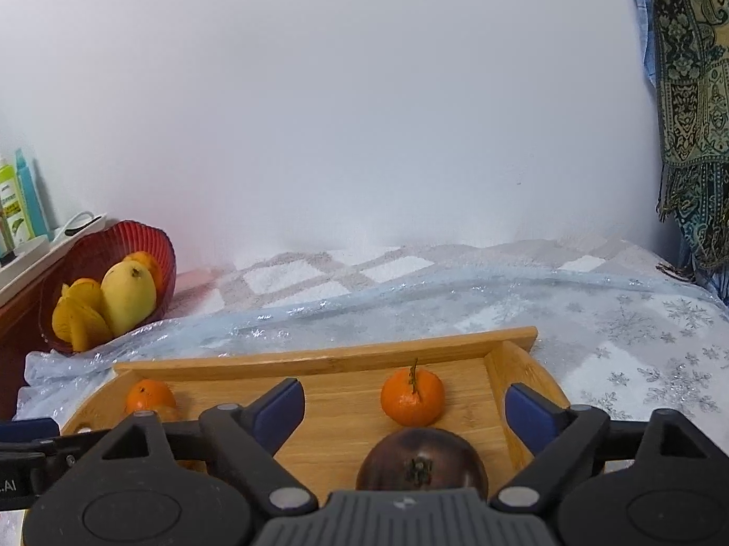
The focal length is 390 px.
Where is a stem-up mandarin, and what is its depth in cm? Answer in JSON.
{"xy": [411, 396], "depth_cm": 23.4}
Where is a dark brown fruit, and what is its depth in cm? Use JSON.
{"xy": [422, 463], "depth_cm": 16.9}
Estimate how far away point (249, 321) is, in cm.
37.4
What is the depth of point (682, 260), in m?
0.516
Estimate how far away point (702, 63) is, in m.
0.359
